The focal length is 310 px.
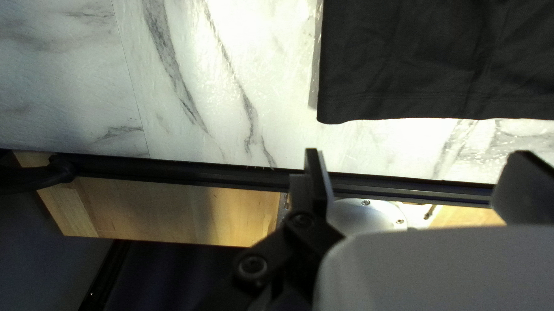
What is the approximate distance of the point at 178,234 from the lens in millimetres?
423

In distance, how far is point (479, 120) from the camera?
11.13 inches

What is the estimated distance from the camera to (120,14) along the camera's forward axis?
22.9 centimetres

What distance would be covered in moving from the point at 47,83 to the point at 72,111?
3.0 centimetres

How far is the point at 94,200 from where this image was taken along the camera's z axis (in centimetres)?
38.1

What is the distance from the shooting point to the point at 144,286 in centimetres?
61.7

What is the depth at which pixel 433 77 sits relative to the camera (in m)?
0.249

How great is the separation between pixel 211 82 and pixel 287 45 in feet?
0.230

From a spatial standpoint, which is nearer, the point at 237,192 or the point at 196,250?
the point at 237,192

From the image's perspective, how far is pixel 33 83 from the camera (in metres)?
0.267

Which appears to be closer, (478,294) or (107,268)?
(478,294)

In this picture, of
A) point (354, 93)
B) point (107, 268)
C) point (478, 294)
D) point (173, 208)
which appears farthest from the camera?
point (107, 268)

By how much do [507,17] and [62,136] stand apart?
1.260 ft

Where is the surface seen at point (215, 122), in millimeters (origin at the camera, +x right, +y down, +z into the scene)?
(-57, -38, 291)

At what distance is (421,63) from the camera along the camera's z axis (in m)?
0.243

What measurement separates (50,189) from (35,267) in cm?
14.4

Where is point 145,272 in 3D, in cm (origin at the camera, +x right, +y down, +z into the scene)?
(-26.7, 21.9, 63.9)

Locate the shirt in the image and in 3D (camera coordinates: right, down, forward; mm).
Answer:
[427,63], at (115, -77, 243)
